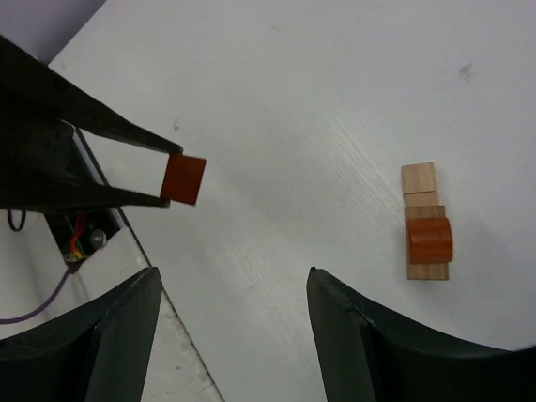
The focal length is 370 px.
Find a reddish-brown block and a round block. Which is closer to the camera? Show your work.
Reddish-brown block: at (184, 171), depth ≈ 23.6 cm
Round block: at (428, 234), depth ≈ 27.9 cm
Comparison: 23.6 < 27.9
Answer: reddish-brown block
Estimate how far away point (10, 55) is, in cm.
17.2
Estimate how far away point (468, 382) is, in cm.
4.7
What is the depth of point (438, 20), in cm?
40.3
